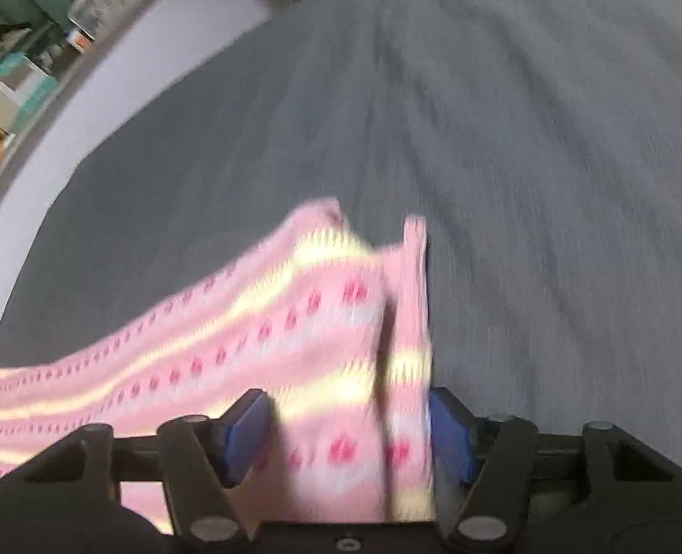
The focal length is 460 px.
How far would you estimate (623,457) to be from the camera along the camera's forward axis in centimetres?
7.4

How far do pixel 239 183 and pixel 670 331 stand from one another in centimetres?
26.8

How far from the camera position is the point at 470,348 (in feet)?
0.50

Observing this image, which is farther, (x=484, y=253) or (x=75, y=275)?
(x=75, y=275)

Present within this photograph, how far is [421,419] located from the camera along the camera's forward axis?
0.14m

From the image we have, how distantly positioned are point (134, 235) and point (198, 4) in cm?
118.1

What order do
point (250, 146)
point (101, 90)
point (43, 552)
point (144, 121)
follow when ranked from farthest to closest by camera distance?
point (101, 90)
point (144, 121)
point (250, 146)
point (43, 552)

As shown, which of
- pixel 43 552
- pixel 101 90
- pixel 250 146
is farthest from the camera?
pixel 101 90

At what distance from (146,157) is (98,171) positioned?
0.673 feet

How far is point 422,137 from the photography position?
22.0cm

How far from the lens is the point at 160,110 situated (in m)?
0.57

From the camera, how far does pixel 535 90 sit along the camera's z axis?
7.68 inches

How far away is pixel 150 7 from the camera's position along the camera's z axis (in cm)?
104.0

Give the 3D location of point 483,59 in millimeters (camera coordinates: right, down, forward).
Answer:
(79, -122, 228)

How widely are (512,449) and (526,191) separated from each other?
0.395 ft

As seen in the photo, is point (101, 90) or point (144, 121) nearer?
point (144, 121)

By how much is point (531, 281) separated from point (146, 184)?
398 millimetres

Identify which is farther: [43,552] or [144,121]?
[144,121]

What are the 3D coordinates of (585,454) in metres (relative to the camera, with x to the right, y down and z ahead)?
(0.047, 0.034, 0.074)

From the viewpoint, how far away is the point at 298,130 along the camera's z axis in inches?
11.73

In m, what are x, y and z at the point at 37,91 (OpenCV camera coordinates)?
(-0.811, -0.502, 0.964)

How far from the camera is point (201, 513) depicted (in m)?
0.06

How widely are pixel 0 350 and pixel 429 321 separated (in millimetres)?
643
